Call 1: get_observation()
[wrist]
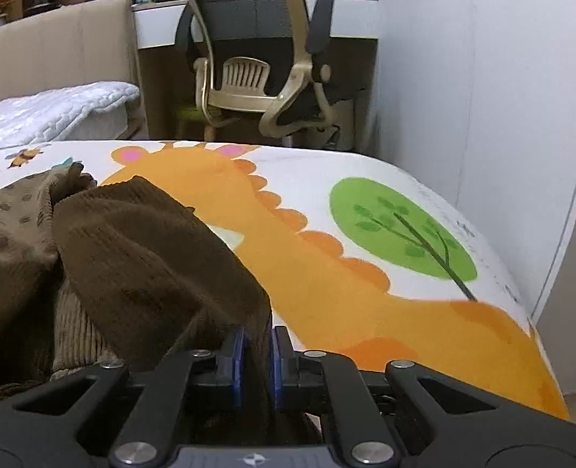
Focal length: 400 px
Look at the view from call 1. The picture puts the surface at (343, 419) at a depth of 2.6 inches.
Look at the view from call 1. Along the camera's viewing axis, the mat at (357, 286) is 9.4 inches out.
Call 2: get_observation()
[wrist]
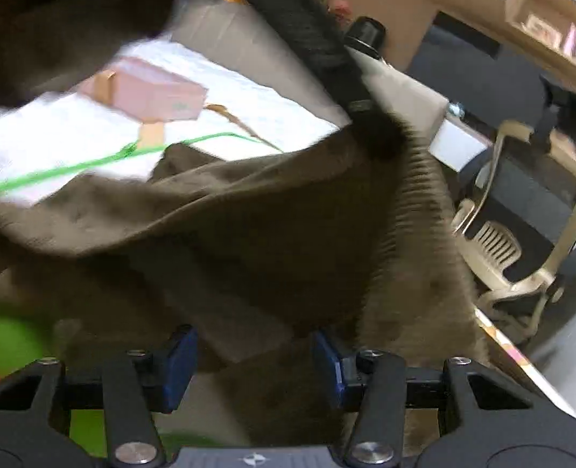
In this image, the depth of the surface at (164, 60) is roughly 48.4 inches.
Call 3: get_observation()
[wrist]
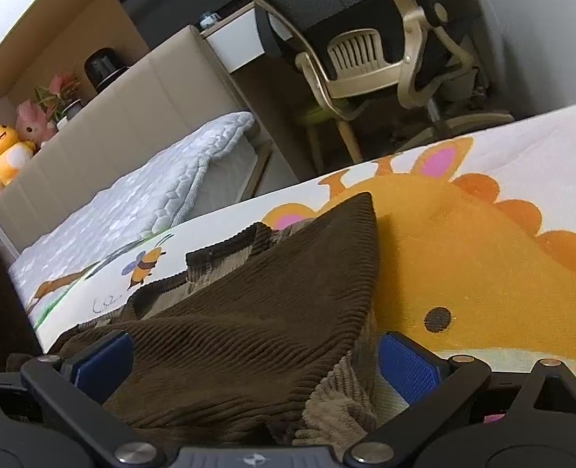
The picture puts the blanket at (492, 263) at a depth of 6.8 inches.
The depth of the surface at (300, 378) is 5.3 inches.
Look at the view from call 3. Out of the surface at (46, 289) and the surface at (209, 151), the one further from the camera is the surface at (209, 151).
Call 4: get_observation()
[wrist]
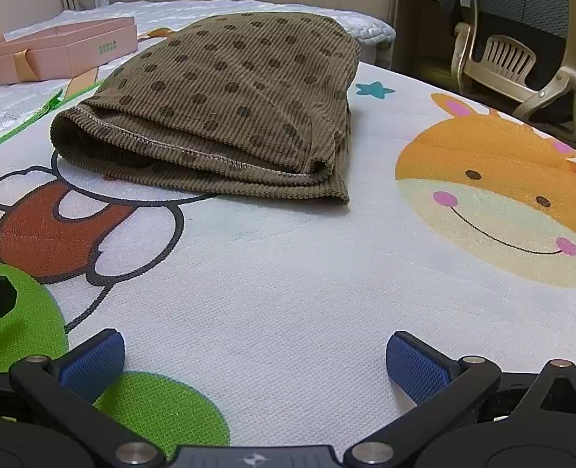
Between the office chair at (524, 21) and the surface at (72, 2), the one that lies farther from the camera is the surface at (72, 2).
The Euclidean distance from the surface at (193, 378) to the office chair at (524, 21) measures 58.5 inches.
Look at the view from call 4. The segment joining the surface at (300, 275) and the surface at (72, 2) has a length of 115.9 inches.
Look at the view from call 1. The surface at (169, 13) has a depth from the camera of 50.8 inches.
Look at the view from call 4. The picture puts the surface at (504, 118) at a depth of 15.0 inches.
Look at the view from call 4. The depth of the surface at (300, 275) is 7.7 inches.
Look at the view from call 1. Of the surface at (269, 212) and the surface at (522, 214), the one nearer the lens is the surface at (269, 212).
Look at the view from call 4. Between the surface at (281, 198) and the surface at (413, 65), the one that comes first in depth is the surface at (281, 198).
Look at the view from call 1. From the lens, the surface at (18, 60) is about 48.9 inches away.
